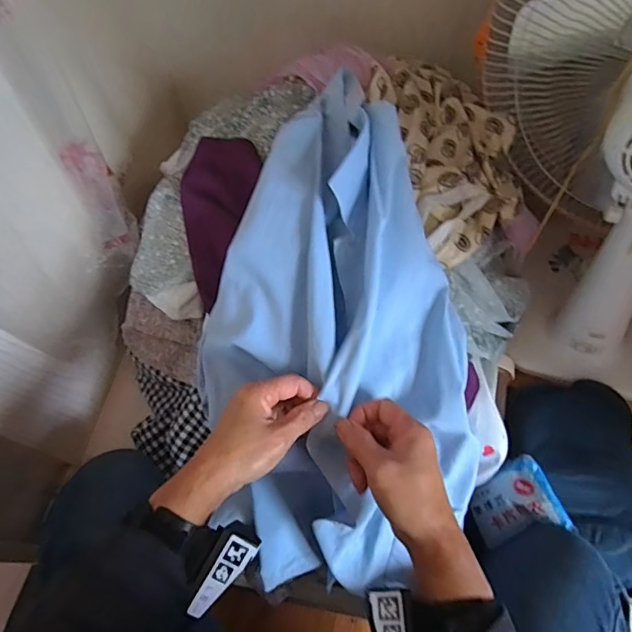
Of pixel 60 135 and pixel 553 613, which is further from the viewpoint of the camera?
pixel 60 135

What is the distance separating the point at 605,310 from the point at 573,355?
3.64 inches

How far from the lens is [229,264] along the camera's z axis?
46.5cm

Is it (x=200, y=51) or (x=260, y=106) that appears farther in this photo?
(x=200, y=51)

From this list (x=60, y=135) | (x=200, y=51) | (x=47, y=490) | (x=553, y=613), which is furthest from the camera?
(x=200, y=51)

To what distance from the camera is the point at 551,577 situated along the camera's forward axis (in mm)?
481

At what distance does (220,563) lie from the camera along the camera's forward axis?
1.166ft

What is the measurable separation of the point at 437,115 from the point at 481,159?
7.2 cm

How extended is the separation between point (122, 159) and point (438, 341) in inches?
18.66

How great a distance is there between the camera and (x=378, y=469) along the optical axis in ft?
1.185

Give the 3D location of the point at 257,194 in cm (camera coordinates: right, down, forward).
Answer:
(-5.8, -12.1, 47.0)

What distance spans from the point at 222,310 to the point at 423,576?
0.290 metres

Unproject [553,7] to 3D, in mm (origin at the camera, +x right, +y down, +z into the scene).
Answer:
(245, -318, 488)

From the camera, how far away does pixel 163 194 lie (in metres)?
0.564

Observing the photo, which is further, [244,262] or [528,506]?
[528,506]

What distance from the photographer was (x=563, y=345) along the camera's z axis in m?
0.641

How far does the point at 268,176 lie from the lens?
46.7cm

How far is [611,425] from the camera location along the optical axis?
608 mm

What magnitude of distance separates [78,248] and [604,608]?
2.256 feet

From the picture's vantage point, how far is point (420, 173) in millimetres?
495

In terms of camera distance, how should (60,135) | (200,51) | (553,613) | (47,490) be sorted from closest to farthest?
1. (553,613)
2. (60,135)
3. (47,490)
4. (200,51)

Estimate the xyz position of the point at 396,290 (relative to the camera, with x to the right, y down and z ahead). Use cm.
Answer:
(7.6, -2.4, 44.8)

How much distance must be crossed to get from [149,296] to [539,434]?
527 millimetres
